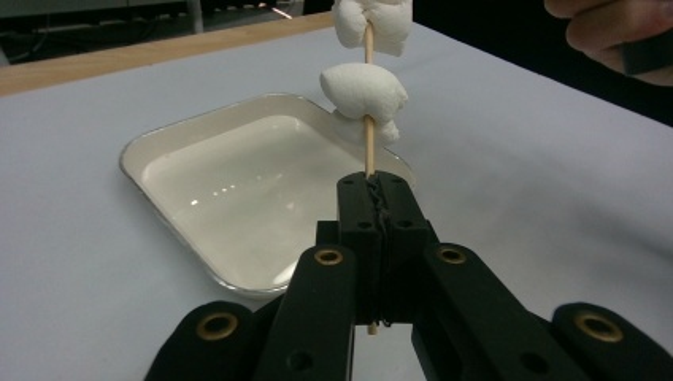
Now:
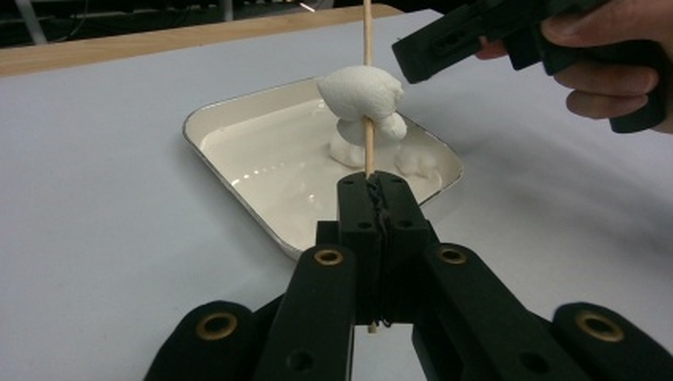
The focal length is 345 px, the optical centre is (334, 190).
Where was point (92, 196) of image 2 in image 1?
[14, 241]
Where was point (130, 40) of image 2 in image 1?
[76, 61]
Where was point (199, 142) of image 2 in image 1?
[138, 172]
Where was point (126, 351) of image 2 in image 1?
out of view
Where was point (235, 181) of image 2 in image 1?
[178, 213]
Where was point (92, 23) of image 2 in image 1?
[57, 37]
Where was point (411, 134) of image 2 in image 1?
hidden
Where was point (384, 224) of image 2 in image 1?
on the gripper
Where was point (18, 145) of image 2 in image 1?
out of view
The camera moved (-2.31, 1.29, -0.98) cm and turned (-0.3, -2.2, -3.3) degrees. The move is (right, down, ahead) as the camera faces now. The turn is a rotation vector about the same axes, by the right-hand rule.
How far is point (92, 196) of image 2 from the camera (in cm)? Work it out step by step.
Match in image 1: (14, 241)
Lens distortion: small
With the camera's turn undone = (14, 241) rotated by (0.3, 2.2, 3.3) degrees = (36, 220)
Shift in x = 36 − 92 = -56 px
Pixels from centre = 36 − 334 = -298 px
Depth = (focal length × move right − pixels from centre × move ahead) ÷ shift = (345 × (-2.31) − (-298) × (-0.98)) ÷ (-56) = (-796.95 − 292.04) ÷ (-56) = -1088.99 ÷ (-56) = 19.4 cm
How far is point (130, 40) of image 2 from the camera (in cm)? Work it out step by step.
Match in image 1: (76, 61)
Lens distortion: small
With the camera's turn undone = (76, 61) rotated by (0.3, 2.2, 3.3) degrees = (103, 49)
Shift in x = 103 − 130 = -27 px
Pixels from centre = 103 − 334 = -231 px
Depth = (focal length × move right − pixels from centre × move ahead) ÷ shift = (345 × (-2.31) − (-231) × (-0.98)) ÷ (-27) = (-796.95 − 226.38) ÷ (-27) = -1023.33 ÷ (-27) = 37.9 cm
